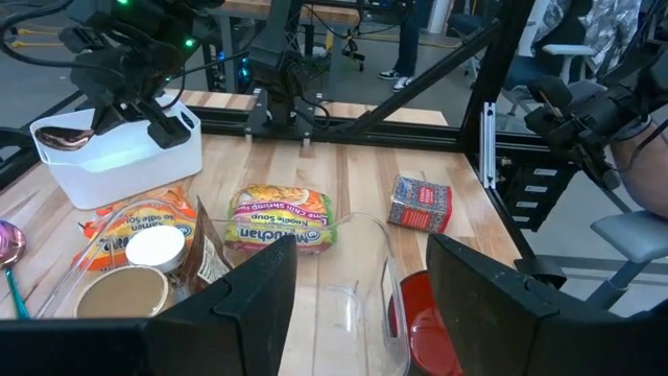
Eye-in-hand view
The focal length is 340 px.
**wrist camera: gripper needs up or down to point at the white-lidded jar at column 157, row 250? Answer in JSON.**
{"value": "down"}

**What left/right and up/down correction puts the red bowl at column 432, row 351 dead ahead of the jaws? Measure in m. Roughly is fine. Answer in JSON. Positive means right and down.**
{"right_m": 0.08, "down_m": 0.19}

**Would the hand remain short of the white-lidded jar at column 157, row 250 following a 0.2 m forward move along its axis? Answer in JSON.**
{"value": false}

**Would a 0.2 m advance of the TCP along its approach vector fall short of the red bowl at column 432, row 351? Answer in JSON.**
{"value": false}

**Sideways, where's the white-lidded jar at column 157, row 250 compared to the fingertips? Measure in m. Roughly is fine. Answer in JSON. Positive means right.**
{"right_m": -0.16}

